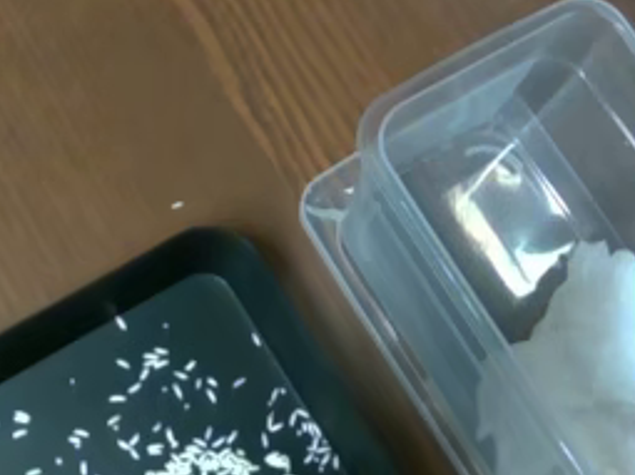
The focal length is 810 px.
Does the spot at pixel (95, 105) sit beyond the 20 centimeters mark from the camera?
A) No
B) Yes
B
does the spot at pixel (494, 155) exceed 30 centimeters in distance from the camera
A) No
B) Yes
B
Tell me how far into the scene the spot at pixel (230, 471) sits, measured from the camera.
A) 115 centimeters
B) 207 centimeters
C) 64 centimeters
D) 35 centimeters
D
camera to the spot at pixel (18, 192) distance pls
A) 68 centimeters
B) 38 centimeters
C) 122 centimeters
B
At what distance from the camera does the spot at pixel (606, 38) appear?
A) 23 centimeters
B) 35 centimeters
B
How far back from the lens is the spot at pixel (272, 366)?
A) 37 centimeters
B) 66 centimeters
C) 21 centimeters
D) 116 centimeters
A
The spot at pixel (601, 351): less than 22 centimeters from camera?
A) No
B) Yes
A
